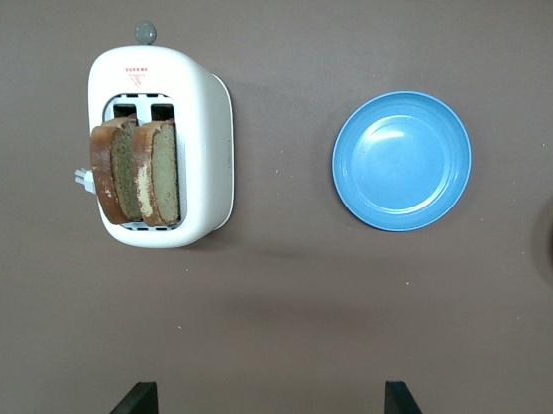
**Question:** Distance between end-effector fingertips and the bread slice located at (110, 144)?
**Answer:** 301 mm

